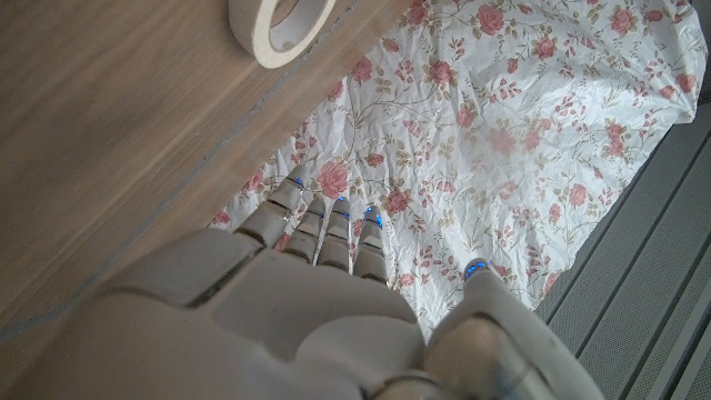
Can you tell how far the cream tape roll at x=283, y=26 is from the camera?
24.1 centimeters
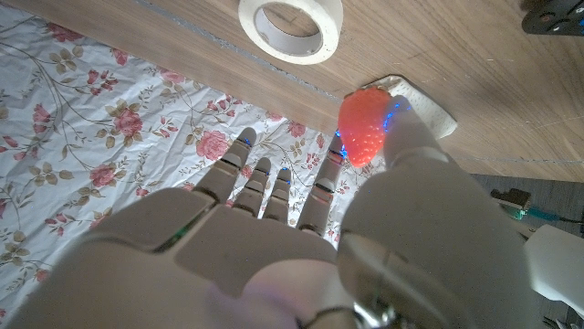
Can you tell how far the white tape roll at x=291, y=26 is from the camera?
25.0 centimeters
